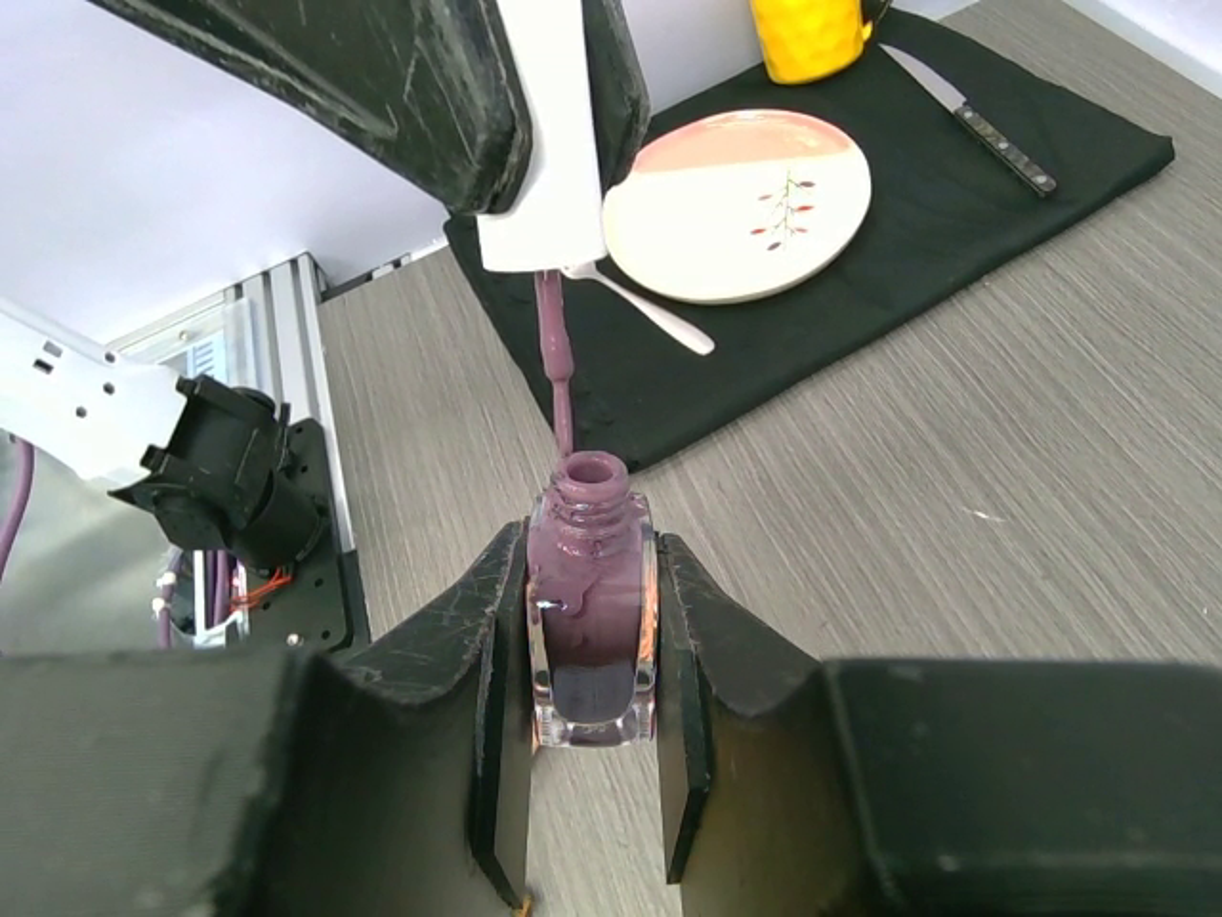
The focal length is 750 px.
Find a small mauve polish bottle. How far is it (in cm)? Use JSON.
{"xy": [592, 554], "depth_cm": 11.4}
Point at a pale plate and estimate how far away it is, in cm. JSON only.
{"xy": [739, 201], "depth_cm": 58.4}
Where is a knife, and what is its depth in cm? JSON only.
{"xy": [1041, 182], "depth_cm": 51.1}
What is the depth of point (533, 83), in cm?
8.4
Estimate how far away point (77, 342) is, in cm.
38.4
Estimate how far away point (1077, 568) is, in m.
0.397
